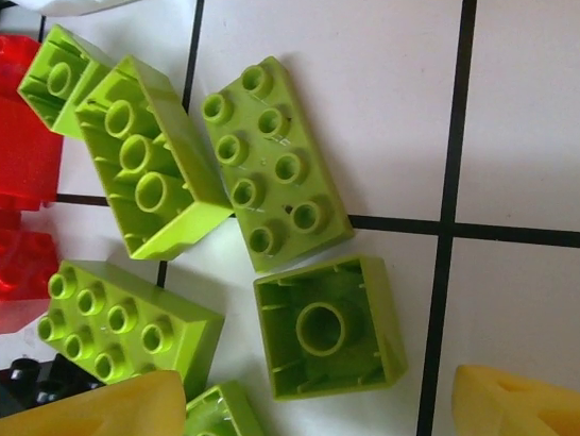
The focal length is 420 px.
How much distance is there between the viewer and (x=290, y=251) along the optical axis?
12.3 centimetres

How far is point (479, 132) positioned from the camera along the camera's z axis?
112 millimetres

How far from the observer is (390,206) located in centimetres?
12.1

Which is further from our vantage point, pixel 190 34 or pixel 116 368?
pixel 190 34

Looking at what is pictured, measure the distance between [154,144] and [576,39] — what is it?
4.88 inches

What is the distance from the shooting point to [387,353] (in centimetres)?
9.9

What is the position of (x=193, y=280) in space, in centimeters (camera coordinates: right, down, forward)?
(-3.4, 2.2, 15.0)

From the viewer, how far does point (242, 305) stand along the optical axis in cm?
14.0

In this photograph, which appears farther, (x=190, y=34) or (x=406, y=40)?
(x=190, y=34)

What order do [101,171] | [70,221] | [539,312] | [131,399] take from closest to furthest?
[131,399], [539,312], [101,171], [70,221]

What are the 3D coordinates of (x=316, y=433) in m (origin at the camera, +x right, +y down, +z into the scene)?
(0.008, 0.064, 0.122)

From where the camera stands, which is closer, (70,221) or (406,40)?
(406,40)

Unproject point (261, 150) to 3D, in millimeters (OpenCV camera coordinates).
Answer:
(-9, -21, 132)

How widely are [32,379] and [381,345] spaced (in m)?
0.127

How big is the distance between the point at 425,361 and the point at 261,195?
0.218 feet

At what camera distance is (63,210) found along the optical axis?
0.189 m

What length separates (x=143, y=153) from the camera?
0.478 ft

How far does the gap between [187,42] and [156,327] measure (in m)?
0.109

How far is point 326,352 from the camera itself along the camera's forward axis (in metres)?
0.106

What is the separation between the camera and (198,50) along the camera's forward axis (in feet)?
0.535

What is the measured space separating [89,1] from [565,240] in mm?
192

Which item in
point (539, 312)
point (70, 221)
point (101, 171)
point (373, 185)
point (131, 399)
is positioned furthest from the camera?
point (70, 221)

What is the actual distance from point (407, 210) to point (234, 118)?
0.062m
